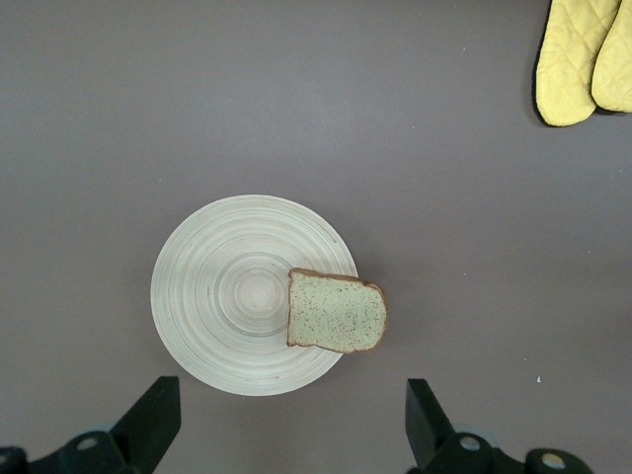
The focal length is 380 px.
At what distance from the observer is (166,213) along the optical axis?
0.558m

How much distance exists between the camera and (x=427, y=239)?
0.577 meters

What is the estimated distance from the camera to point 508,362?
614 mm

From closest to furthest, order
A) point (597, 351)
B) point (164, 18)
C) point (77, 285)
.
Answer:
1. point (164, 18)
2. point (77, 285)
3. point (597, 351)

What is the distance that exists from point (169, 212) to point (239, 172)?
11.9 cm

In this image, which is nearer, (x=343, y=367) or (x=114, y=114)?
(x=114, y=114)

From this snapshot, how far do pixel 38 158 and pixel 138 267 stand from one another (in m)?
0.205

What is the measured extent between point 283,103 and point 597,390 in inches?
26.84

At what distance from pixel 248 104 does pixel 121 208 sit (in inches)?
9.37

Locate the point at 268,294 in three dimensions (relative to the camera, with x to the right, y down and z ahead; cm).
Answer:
(-7.6, 8.0, 57.2)

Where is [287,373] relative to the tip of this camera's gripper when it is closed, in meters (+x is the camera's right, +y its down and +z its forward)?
(-0.036, 0.136, 0.408)

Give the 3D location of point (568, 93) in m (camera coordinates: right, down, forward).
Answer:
(0.354, -0.210, 0.539)

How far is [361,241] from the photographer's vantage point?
1.888 ft

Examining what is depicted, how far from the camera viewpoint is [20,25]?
0.509 m

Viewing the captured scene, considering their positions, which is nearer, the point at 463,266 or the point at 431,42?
the point at 431,42

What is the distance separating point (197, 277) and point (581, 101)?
60.4 centimetres

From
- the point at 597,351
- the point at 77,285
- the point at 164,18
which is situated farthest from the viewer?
the point at 597,351

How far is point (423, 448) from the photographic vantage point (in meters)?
0.125

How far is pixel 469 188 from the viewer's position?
1.860 feet

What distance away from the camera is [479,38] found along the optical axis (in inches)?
20.99

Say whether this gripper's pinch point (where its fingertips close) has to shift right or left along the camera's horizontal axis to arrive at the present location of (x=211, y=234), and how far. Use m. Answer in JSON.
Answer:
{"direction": "left", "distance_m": 0.140}

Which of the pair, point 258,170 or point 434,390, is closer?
point 258,170

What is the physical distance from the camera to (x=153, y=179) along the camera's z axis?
549 millimetres

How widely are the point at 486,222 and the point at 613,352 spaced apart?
0.312m

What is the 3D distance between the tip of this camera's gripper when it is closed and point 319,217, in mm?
376

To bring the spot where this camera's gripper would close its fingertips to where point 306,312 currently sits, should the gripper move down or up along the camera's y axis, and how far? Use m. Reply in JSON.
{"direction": "down", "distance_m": 0.040}

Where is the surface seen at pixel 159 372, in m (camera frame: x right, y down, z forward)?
(-0.251, 0.207, 0.597)
